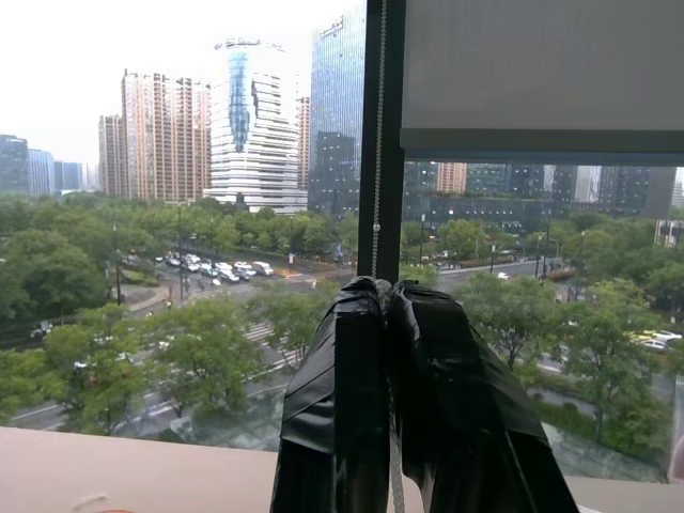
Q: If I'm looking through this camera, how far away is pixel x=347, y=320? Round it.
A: 0.07 m
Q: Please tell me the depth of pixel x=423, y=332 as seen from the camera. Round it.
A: 0.07 m
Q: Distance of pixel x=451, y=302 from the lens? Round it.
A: 0.08 m
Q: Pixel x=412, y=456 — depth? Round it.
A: 0.07 m
